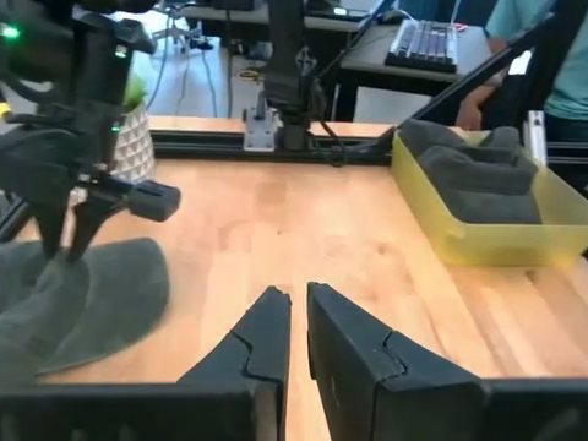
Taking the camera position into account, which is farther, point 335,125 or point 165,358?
point 335,125

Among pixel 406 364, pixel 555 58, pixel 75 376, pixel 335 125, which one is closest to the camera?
pixel 406 364

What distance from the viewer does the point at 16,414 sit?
32mm

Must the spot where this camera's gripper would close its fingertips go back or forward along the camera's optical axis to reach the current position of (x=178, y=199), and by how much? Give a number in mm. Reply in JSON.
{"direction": "forward", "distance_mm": 224}

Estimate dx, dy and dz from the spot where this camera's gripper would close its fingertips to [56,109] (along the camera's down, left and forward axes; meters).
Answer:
(-0.104, 0.180, 0.174)

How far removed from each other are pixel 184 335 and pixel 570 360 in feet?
1.224

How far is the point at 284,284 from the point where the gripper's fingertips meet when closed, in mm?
342

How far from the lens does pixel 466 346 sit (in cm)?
40.3

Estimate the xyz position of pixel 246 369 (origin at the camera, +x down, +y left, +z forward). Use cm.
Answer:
(2.3, 0.7, 6.0)

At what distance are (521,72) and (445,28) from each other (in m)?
0.639

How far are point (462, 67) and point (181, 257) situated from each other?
792 mm

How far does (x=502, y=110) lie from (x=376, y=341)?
0.730m

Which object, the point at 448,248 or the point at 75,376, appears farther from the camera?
the point at 448,248

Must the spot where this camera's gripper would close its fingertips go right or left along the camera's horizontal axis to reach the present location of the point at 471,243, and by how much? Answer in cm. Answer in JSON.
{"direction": "right", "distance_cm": 20.3}

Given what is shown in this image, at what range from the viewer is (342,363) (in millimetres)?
75

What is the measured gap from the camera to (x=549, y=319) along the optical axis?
0.443m

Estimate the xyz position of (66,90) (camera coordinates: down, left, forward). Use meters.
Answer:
(-0.098, 0.171, 0.283)

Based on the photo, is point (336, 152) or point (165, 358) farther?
point (336, 152)

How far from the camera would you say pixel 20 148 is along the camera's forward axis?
25.3 centimetres

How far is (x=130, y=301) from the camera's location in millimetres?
371

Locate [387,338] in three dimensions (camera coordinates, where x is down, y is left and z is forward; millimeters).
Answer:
(21, -16, 72)

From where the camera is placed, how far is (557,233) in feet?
1.556

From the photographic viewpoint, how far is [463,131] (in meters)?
0.658

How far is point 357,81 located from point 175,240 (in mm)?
682

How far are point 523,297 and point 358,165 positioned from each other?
1.058 feet

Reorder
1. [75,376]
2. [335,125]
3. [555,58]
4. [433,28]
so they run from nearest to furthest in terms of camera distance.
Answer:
[75,376], [555,58], [335,125], [433,28]

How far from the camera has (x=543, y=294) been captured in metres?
0.475
